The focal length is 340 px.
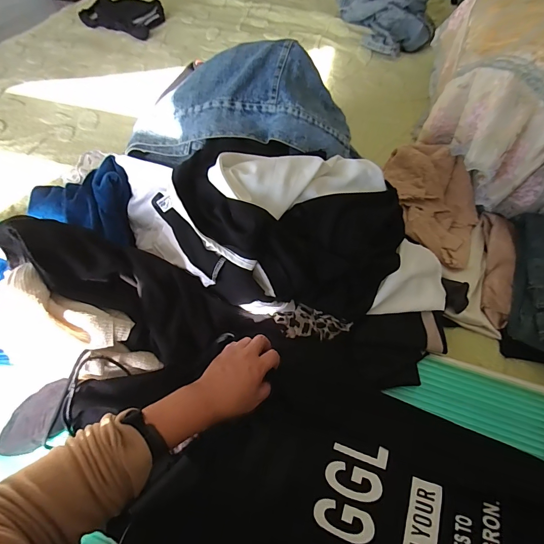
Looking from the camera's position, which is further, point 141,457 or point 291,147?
point 291,147

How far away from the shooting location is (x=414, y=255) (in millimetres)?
605

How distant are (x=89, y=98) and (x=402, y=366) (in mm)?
1226

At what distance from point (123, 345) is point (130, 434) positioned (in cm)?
14.0

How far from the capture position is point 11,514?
28.4 centimetres

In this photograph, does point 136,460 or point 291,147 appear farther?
point 291,147

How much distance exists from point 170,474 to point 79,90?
4.066 ft

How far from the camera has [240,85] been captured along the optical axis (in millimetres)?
531

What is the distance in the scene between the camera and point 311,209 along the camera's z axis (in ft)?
1.607

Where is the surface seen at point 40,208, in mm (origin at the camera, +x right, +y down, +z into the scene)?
(-396, -108, 611)

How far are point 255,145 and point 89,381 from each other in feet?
1.303

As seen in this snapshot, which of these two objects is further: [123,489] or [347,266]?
[347,266]

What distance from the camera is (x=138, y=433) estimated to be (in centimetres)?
35.0

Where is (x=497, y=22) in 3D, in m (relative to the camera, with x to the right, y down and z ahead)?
(0.453, -0.501, 0.665)

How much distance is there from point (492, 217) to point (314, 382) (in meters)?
0.516

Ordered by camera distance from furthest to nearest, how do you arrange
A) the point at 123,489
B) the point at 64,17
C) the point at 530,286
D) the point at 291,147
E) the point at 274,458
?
the point at 64,17, the point at 530,286, the point at 291,147, the point at 274,458, the point at 123,489

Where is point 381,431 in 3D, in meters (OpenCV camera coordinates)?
(0.162, 0.233, 0.486)

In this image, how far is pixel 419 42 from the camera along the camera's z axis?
1157 millimetres

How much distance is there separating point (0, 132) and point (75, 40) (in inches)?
21.32

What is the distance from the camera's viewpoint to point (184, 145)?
53.5 cm

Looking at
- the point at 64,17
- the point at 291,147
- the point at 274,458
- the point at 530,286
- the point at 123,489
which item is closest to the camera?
the point at 123,489

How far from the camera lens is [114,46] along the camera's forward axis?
50.33 inches

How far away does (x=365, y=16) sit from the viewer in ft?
4.056
